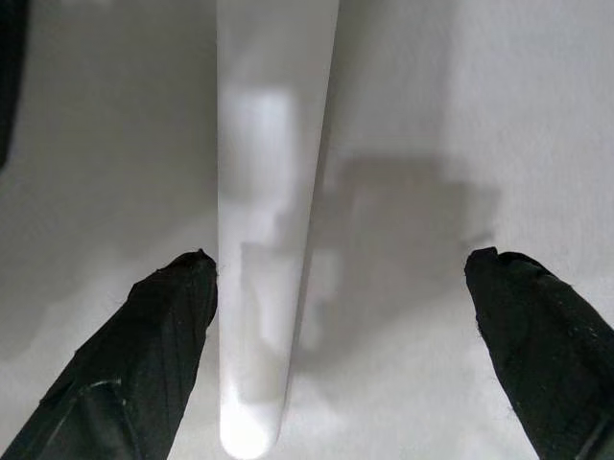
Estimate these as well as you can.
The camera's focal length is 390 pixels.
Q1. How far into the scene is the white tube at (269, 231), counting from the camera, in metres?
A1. 0.106 metres

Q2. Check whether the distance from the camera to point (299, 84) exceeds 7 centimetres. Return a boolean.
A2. true

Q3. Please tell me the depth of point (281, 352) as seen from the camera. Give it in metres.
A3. 0.131 metres

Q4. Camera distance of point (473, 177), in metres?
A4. 0.125 metres

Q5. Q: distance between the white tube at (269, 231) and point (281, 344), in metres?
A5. 0.044 metres

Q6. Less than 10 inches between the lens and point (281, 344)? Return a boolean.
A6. true

